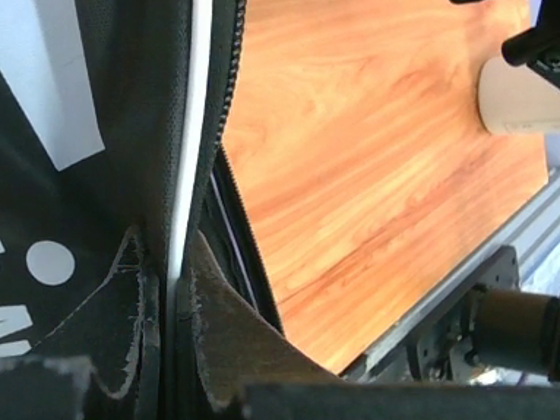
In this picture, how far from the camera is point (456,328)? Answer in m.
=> Around 0.534 meters.
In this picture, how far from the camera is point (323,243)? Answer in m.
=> Around 0.407 meters.
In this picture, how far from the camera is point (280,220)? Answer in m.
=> Around 0.371 meters.
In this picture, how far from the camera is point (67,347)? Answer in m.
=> Around 0.079 meters.
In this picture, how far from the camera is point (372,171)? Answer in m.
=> Around 0.450 meters.
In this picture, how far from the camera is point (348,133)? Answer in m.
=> Around 0.426 meters.
